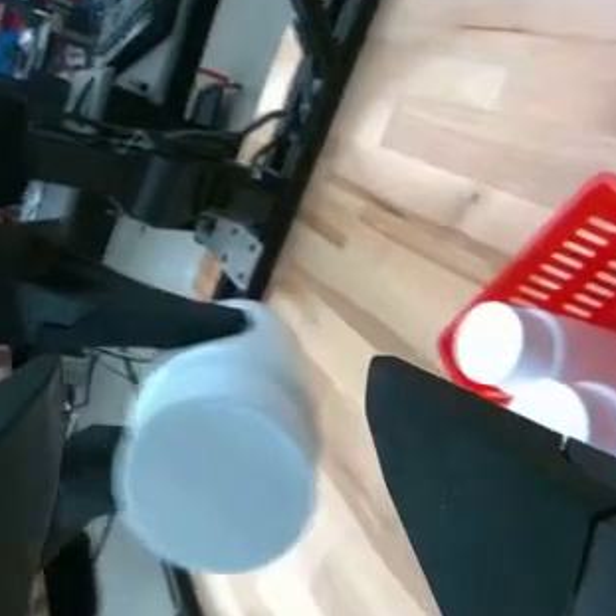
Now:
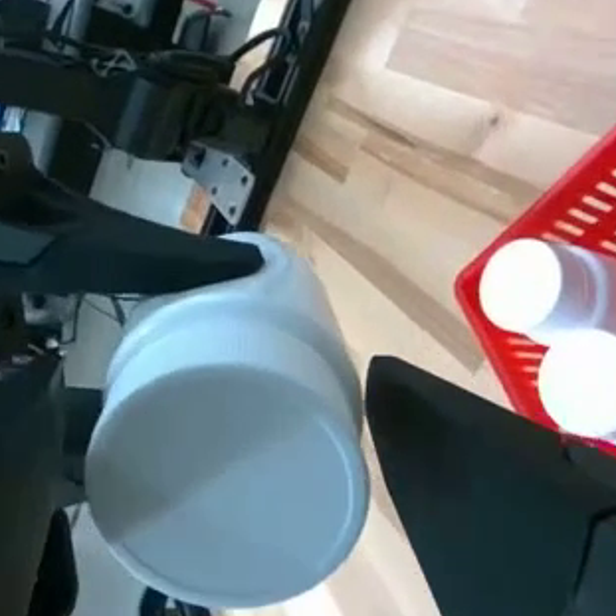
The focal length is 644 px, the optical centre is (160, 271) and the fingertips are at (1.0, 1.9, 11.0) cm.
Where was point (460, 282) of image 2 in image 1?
[440, 339]
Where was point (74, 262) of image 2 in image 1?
[107, 323]
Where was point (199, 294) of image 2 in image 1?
[202, 346]
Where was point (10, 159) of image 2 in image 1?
[53, 240]
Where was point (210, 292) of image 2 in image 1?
[211, 344]
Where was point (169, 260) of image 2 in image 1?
[180, 322]
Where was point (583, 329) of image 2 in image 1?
[543, 381]
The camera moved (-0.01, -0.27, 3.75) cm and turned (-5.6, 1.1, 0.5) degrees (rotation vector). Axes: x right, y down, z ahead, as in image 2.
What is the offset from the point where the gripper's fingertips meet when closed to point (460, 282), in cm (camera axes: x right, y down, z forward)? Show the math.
Match in image 1: (440, 339)
Lens distortion: small
With the camera's turn undone = (440, 339) rotated by (5.6, -1.1, -0.5) degrees = (424, 273)
Shift in x = 424 - 460 = -36 px
Pixels from centre = 424 - 160 = 264 px
Depth = (focal length * move right - pixels from centre * move ahead) / shift = (644 * (-0.01) - 264 * 3.75) / (-36) = (-6.44 - 990) / (-36) = -996.44 / (-36) = 27.7 cm
Right of the camera = (x - centre x) * depth / focal length = (460 - 160) * 27.7 / 644 = 12.9 cm
Down from the camera = (y - centre y) * depth / focal length = (282 - 271) * 27.7 / 644 = 0.5 cm
Offset = (right, down, depth) - fingertips = (12.9, 0.5, 27.7) - (1.0, 1.9, 11.0) = (11.9, -1.4, 16.7) cm
Between the fingers? no
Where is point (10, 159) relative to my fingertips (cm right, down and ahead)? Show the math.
Match in image 1: (53, 240)
Lens distortion: small
With the camera's turn undone = (53, 240) rotated by (5.6, -1.1, -0.5) degrees = (39, 177)
Shift in x = 39 - 10 = 29 px
Pixels from centre = 39 - 160 = -121 px
Depth = (focal length * move right - pixels from centre * move ahead) / shift = (644 * (-0.01) - (-121) * 3.75) / 29 = (-6.44 - (-453.75)) / 29 = 447.31 / 29 = 15.4 cm
Right of the camera = (x - centre x) * depth / focal length = (10 - 160) * 15.4 / 644 = -3.6 cm
Down from the camera = (y - centre y) * depth / focal length = (159 - 271) * 15.4 / 644 = -2.7 cm
Offset = (right, down, depth) - fingertips = (-3.6, -2.7, 15.4) - (1.0, 1.9, 11.0) = (-4.6, -4.6, 4.4) cm
Between the fingers? no
